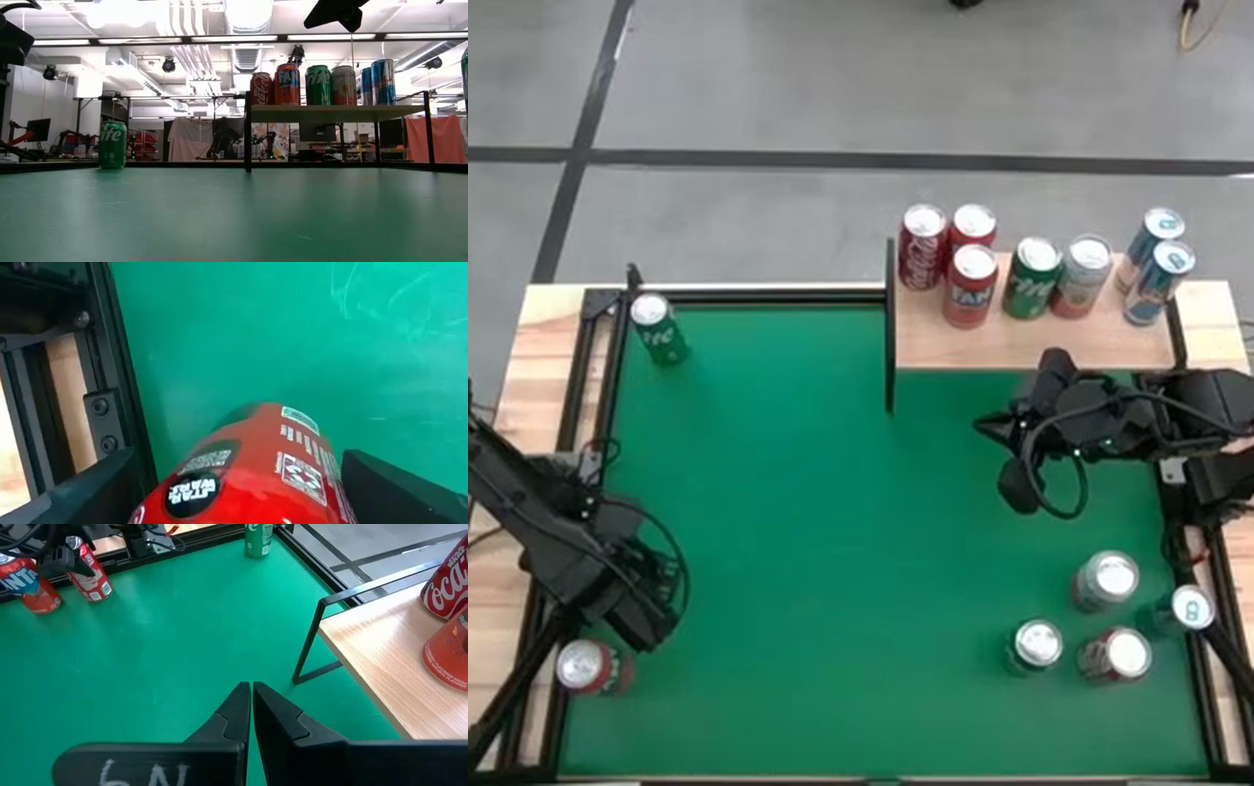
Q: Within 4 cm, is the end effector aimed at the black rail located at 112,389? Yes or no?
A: no
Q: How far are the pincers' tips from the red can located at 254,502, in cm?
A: 3.7
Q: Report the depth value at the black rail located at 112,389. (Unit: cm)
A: 17.7
